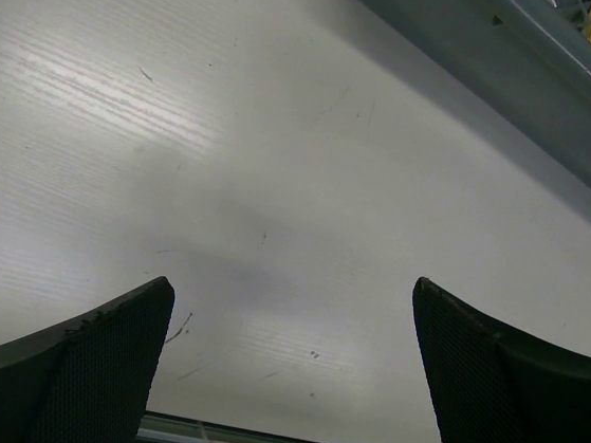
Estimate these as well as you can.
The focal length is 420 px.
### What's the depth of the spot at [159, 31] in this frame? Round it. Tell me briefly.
Around 0.29 m.

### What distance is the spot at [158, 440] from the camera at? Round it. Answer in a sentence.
Its depth is about 0.33 m.

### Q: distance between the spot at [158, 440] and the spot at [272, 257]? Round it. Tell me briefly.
Roughly 0.18 m.

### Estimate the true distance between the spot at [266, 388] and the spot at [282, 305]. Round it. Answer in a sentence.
The distance is about 0.08 m.

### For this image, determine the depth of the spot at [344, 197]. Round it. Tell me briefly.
0.35 m.

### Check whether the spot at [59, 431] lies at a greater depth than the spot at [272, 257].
no

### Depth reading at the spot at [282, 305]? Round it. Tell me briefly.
0.35 m, roughly.

